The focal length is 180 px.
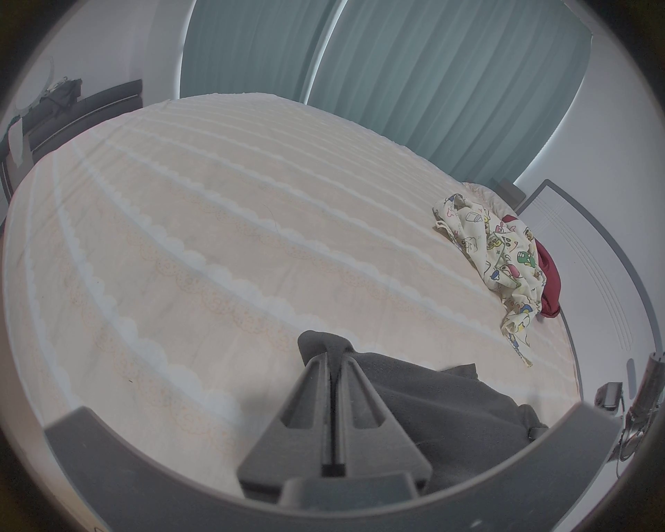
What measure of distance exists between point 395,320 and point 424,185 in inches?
19.50

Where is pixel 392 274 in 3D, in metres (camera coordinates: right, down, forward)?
(0.068, 0.010, 0.195)

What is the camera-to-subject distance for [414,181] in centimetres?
46.7

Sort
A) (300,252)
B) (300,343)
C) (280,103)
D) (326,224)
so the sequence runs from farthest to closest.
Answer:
1. (280,103)
2. (326,224)
3. (300,252)
4. (300,343)

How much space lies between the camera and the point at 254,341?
111mm

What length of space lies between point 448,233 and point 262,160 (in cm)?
35.7

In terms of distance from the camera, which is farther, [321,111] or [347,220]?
[321,111]

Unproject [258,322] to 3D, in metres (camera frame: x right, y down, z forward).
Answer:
(-0.053, 0.040, 0.120)

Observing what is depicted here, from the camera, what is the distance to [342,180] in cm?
29.8

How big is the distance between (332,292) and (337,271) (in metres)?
0.02

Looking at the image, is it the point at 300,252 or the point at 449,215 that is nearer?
the point at 300,252

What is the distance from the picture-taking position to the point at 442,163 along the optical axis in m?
1.15

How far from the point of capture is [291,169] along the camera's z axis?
266 millimetres

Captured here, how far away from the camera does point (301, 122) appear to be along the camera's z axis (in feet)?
1.67

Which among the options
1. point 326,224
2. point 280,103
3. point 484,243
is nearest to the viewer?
point 326,224

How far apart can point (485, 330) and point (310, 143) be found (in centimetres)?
50.0

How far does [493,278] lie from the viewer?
253 mm

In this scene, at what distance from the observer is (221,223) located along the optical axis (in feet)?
0.52

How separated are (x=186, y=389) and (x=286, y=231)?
158mm

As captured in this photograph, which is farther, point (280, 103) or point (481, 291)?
point (280, 103)

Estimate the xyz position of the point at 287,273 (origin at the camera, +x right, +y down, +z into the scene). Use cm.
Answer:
(-3.8, 0.6, 15.2)

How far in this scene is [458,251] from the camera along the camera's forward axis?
29.5 cm

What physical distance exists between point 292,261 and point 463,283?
25.5cm
